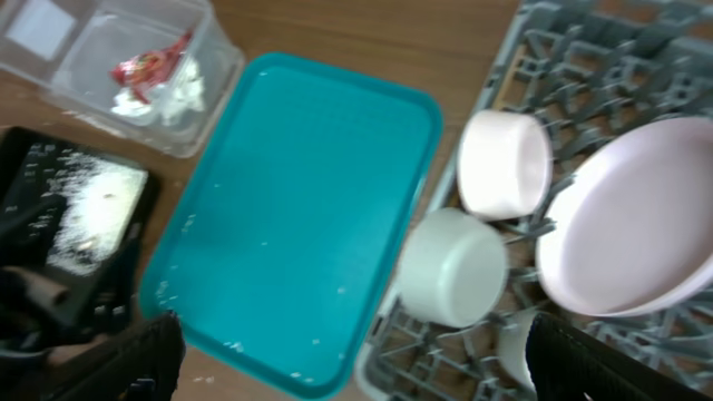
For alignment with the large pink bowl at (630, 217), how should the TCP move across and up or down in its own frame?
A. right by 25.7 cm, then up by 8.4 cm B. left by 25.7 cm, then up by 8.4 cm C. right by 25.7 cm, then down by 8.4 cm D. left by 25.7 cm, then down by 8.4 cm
C.
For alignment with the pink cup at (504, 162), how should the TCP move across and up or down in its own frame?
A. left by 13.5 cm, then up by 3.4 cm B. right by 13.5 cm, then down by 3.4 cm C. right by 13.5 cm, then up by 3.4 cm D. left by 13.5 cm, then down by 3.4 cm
B.
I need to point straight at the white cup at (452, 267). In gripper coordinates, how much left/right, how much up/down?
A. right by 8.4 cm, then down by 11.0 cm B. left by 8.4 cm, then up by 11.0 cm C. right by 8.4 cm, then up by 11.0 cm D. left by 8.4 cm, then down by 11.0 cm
A.
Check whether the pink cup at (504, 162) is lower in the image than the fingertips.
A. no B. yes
A.
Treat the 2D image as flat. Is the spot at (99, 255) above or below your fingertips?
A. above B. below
A.
